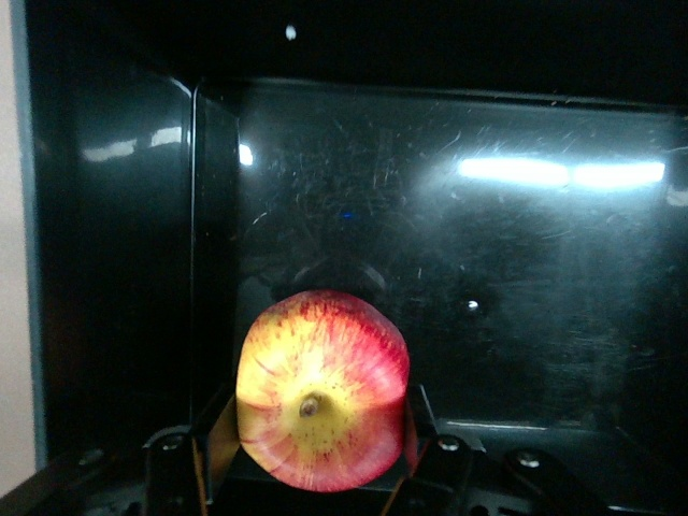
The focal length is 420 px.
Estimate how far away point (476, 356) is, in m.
0.221
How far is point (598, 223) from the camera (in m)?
0.208
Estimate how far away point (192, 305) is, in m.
0.223
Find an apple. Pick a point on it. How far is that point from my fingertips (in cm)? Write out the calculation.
Where the fingertips would meet: at (321, 420), depth ≈ 16.4 cm
Apple: at (324, 371), depth ≈ 14.1 cm
Forward = object depth - fingertip depth = 14.1 - 16.4 = -2.3 cm
Right of the fingertips ≈ 0.2 cm
Down from the fingertips ≈ -2.6 cm
Distance = √(forward² + right² + down²) = √((-2.3)² + 0.2² + (-2.6)²) = 3.5 cm
